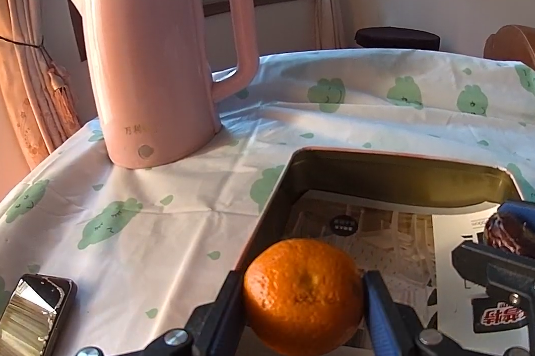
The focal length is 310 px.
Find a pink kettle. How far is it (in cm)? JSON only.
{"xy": [161, 58], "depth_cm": 24.5}
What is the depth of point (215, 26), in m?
1.212
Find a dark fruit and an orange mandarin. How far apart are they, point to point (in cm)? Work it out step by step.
Dark fruit: at (512, 237), depth: about 10.5 cm
Orange mandarin: at (303, 294), depth: about 9.7 cm
Gap in the image plane: about 8.7 cm
Depth gap = 10.5 - 9.7 = 0.8 cm
Distance = sqrt(gap in the image plane^2 + depth gap^2) = sqrt(8.7^2 + 0.8^2) = 8.7 cm
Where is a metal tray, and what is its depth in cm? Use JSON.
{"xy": [393, 166], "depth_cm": 19.7}
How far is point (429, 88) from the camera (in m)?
0.345
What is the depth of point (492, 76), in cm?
34.0
